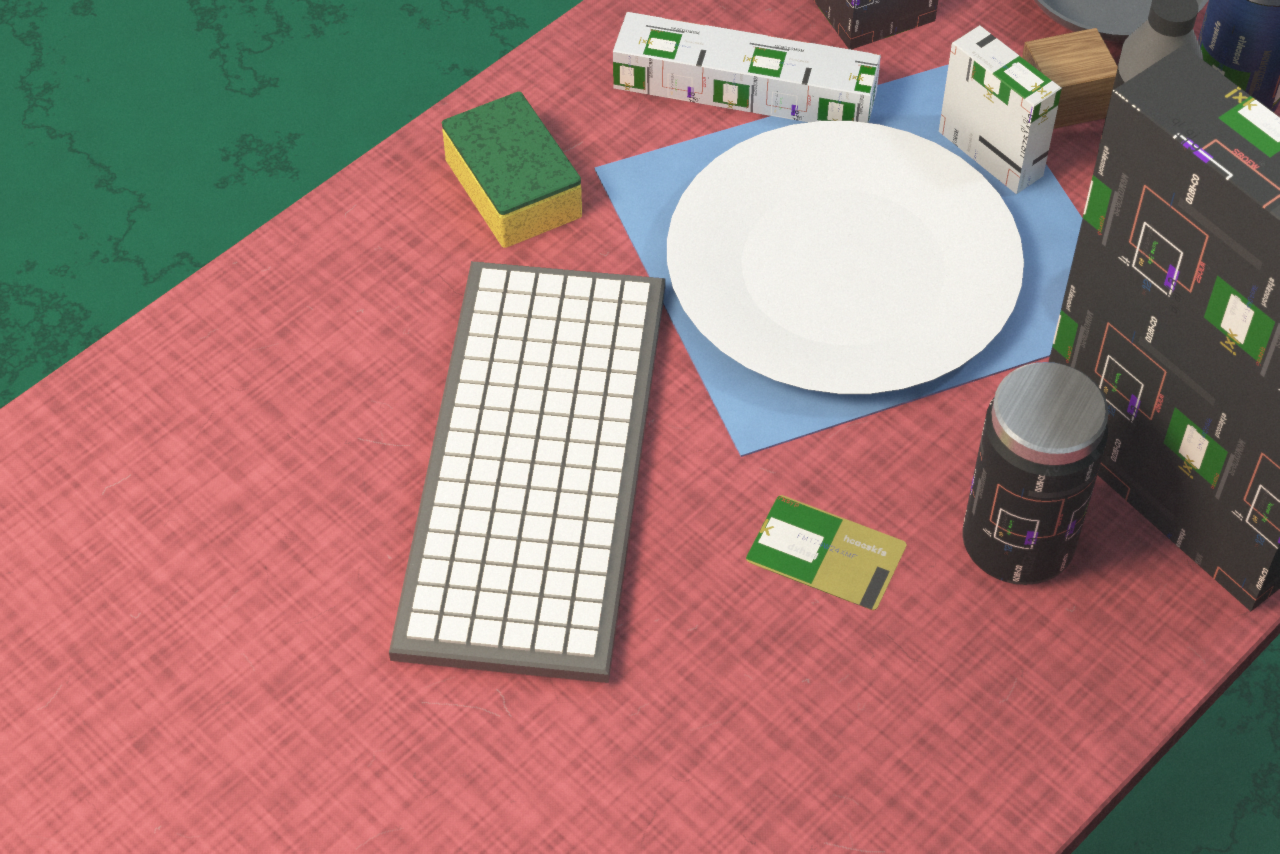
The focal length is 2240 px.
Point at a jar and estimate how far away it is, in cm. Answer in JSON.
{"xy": [1035, 472], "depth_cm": 125.5}
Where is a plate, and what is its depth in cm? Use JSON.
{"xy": [845, 257], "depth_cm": 149.8}
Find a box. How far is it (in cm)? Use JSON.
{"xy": [999, 109], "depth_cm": 149.7}
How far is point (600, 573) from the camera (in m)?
1.340
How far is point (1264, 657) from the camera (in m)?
2.395
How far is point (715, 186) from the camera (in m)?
1.521
